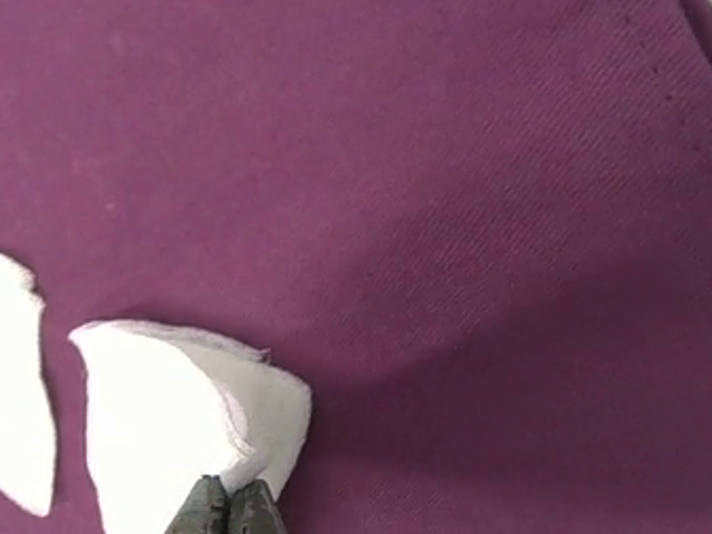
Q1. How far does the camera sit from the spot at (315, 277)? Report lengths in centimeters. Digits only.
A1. 13.8

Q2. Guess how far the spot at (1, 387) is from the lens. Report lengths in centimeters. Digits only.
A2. 18.4

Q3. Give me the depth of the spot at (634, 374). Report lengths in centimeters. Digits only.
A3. 12.2

